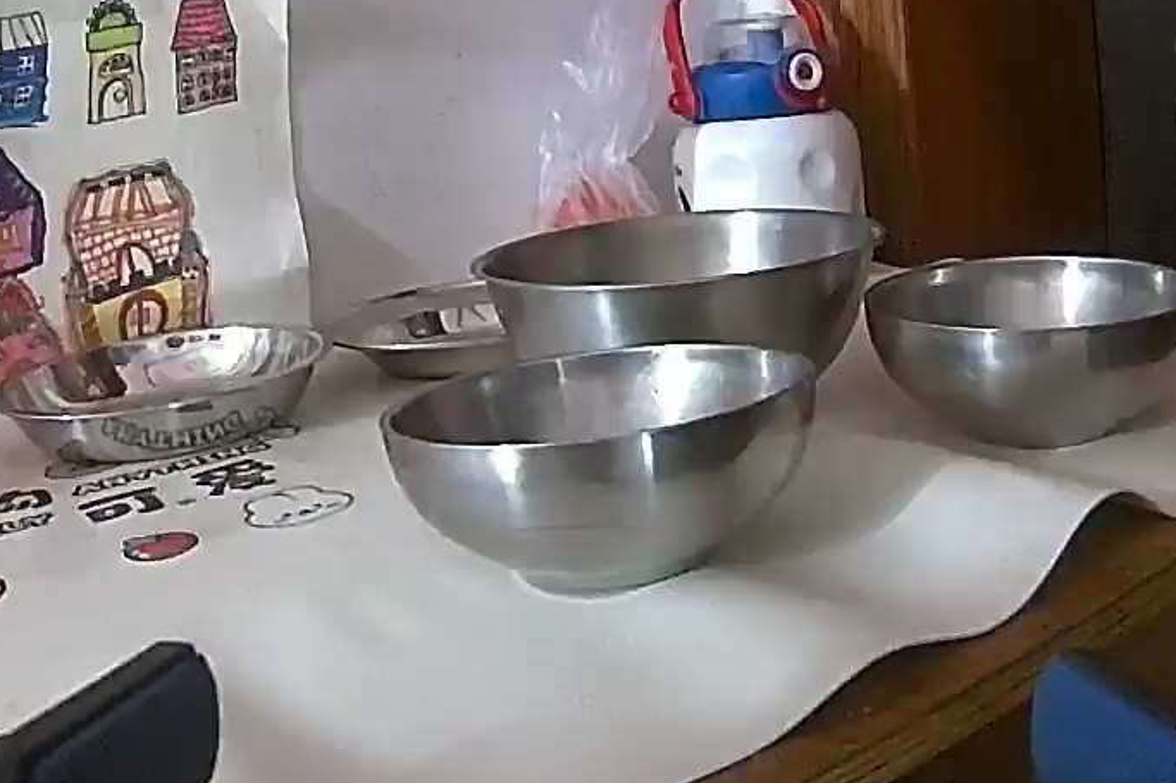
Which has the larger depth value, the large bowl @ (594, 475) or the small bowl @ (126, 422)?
The farther one is the small bowl.
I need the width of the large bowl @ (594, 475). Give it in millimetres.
It's about 110 millimetres across.
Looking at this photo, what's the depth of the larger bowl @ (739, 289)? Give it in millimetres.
Its depth is about 462 millimetres.
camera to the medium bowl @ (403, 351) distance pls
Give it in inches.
Approximately 23.7 inches.
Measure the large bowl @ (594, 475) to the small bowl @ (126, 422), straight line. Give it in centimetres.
It's about 27.7 centimetres.
